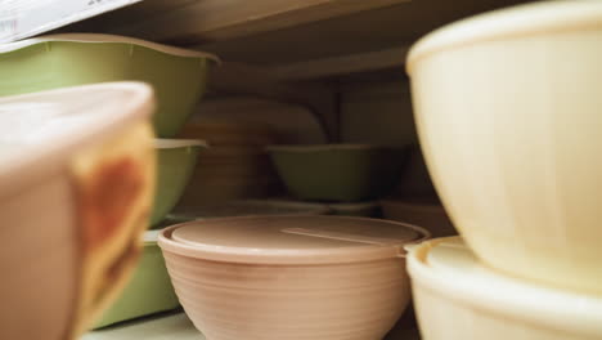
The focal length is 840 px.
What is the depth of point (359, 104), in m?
1.324
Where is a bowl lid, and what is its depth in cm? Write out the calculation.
Pixel: (291, 238)
Opposite edges: (160, 238), (427, 236)
Span in the image = √((427 − 160)² + (238 − 236)²) = 267 px
True span ≈ 25.7 cm
Distance from the camera = focal length × true span ÷ span in the image = 840 × 25.7 ÷ 267 = 80.9 cm
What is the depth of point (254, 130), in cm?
121.2
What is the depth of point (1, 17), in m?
0.924
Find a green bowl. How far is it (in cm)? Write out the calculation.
Pixel: (338, 170)
Opposite edges: (277, 169), (400, 171)
Span in the image = √((400 − 277)² + (171 − 169)²) = 123 px
True span ≈ 16.5 cm
Distance from the camera = focal length × true span ÷ span in the image = 840 × 16.5 ÷ 123 = 112.7 cm
